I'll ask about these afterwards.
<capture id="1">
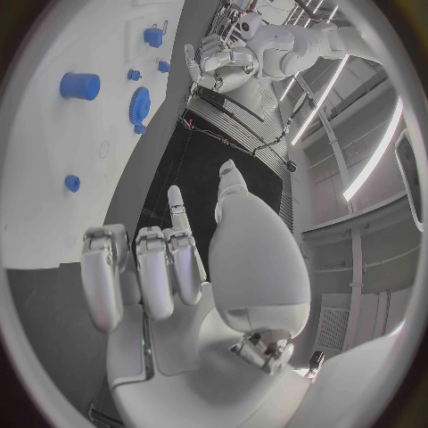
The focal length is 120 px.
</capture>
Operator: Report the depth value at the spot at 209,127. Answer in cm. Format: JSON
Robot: {"result_cm": 95.6}
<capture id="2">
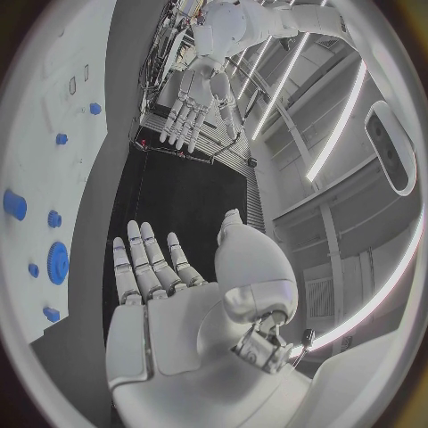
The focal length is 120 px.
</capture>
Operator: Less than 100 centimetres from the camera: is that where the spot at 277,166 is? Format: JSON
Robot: {"result": false}
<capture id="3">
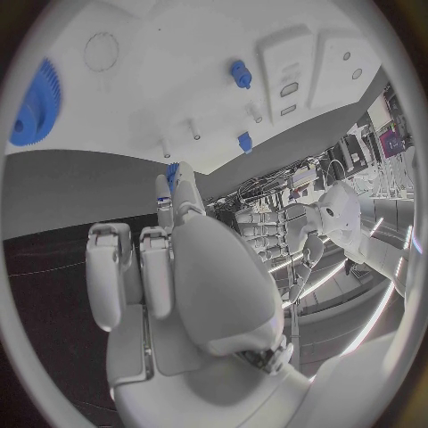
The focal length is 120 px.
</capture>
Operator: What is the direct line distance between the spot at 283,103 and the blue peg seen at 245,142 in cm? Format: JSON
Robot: {"result_cm": 7.1}
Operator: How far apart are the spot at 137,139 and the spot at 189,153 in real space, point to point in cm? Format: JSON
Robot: {"result_cm": 8.1}
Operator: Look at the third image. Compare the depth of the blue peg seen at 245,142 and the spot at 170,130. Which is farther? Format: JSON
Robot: {"result": "blue peg seen at 245,142"}
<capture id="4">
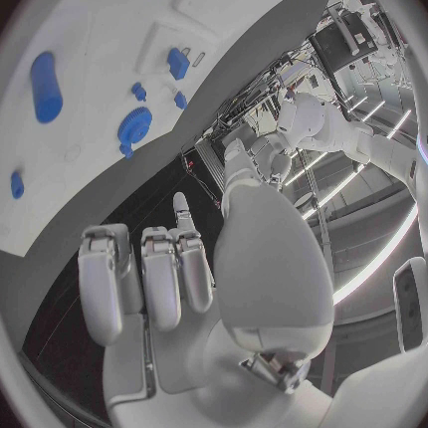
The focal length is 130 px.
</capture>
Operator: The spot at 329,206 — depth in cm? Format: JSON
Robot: {"result_cm": 273.5}
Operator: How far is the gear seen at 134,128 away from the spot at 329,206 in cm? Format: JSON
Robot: {"result_cm": 405.3}
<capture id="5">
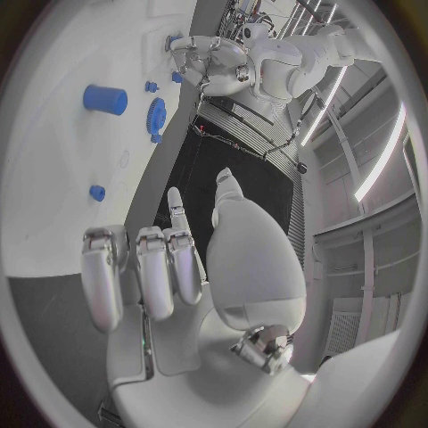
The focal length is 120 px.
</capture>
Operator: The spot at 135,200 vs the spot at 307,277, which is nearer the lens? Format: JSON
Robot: {"result": "spot at 135,200"}
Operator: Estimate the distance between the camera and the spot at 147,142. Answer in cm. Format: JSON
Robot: {"result_cm": 21.3}
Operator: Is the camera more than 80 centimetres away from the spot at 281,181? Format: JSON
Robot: {"result": true}
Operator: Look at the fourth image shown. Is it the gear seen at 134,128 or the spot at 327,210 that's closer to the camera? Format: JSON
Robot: {"result": "gear seen at 134,128"}
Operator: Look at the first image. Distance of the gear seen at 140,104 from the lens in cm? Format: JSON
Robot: {"result_cm": 16.1}
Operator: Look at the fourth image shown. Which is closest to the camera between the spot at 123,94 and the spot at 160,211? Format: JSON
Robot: {"result": "spot at 123,94"}
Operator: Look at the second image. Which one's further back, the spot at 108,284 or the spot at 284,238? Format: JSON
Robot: {"result": "spot at 284,238"}
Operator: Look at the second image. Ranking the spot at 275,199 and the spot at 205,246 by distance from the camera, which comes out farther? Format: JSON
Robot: {"result": "spot at 275,199"}
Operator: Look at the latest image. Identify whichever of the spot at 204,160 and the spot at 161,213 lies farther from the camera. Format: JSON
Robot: {"result": "spot at 204,160"}
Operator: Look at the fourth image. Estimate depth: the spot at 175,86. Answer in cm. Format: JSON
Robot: {"result_cm": 17.7}
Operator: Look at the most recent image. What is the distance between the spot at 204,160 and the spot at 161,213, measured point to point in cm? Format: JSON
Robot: {"result_cm": 48.4}
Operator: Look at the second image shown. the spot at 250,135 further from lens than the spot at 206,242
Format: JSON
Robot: {"result": true}
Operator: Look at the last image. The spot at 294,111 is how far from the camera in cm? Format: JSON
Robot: {"result_cm": 235.3}
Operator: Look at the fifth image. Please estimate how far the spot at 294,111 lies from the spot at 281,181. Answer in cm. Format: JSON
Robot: {"result_cm": 273.7}
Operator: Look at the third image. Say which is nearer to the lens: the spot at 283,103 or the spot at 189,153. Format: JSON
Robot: {"result": "spot at 283,103"}
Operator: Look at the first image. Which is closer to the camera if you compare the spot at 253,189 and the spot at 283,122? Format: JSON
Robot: {"result": "spot at 253,189"}
